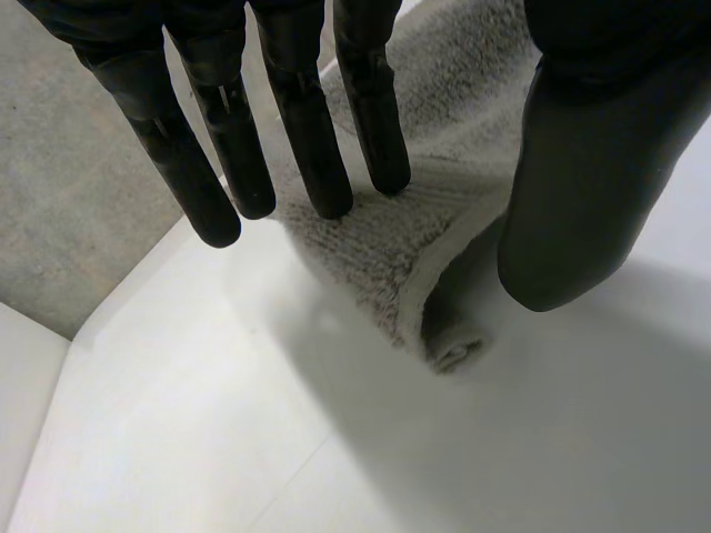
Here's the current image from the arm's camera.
What is the depth value of pixel (22,89) (millimeters)? Roughly 503 mm.
camera to pixel (74,119) distance pls
Report lengths in millimeters. Roughly 532 mm.
how far away is pixel (18,308) from the camera in this shot
Report lengths in millimeters. Roughly 559 mm.
How distant is pixel (18,308) from pixel (72,243) (millimeters)? Roughly 107 mm.
Distance of pixel (167,254) from the lens (millimeters)? Roughly 523 mm.
Estimate the camera's range to pixel (47,33). Report lengths in millimeters. Roughly 500 mm.
